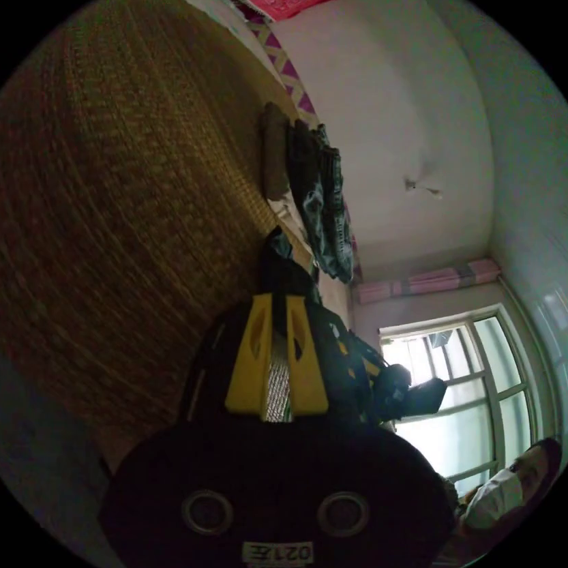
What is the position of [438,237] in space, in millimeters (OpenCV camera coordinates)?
(2252, -706, 2244)

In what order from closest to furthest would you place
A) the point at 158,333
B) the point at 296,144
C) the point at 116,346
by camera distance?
the point at 116,346 < the point at 158,333 < the point at 296,144

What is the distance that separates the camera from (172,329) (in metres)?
0.14

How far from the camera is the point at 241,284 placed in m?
0.24

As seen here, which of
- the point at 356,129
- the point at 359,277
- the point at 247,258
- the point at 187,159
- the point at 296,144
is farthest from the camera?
the point at 359,277

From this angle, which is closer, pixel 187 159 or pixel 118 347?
pixel 118 347

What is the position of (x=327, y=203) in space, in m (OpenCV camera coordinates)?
(0.099, -0.183, 0.412)

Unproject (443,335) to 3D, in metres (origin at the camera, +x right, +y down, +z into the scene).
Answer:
(2.404, 0.730, 2.243)

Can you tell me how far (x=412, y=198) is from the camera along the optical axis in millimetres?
2003

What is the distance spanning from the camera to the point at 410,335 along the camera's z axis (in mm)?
2210

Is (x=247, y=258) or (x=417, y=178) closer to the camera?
(x=247, y=258)

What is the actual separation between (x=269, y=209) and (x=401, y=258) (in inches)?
114.14

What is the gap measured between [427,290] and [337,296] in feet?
6.87

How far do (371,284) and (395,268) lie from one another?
51.5 cm

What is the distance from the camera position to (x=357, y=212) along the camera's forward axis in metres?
2.32

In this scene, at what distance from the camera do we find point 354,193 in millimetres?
2160

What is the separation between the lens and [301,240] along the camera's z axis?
1.727 feet

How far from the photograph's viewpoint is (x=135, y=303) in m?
0.11

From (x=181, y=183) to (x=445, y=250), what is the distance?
3414mm

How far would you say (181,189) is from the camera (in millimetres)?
167

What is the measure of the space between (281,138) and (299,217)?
20.2 cm

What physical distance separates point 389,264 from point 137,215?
313.3 centimetres

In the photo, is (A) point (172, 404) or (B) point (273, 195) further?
(B) point (273, 195)
